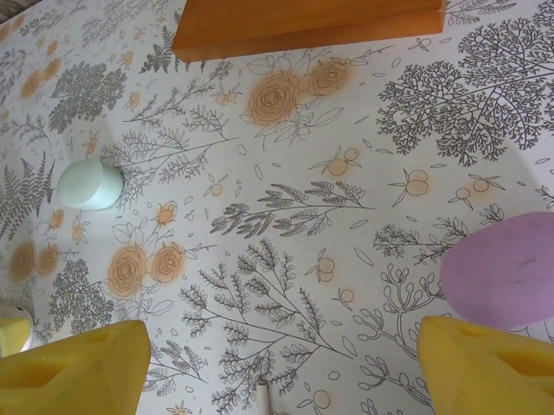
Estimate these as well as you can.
Choose right or left: where is the mint-green case at pixel <89, 183> relative to the gripper jaws in the photo?
(A) left
(B) right
(A) left
Would the gripper fingertips be able to reach the purple case at pixel <506, 269> by moving at most 20 centimetres in a straight line?
(A) Yes
(B) No
(A) Yes
In which horizontal direction in the image should the gripper be moved to increase its clearance from the whitish earbud at pixel <261, 397>?
(A) right
(B) left
(A) right
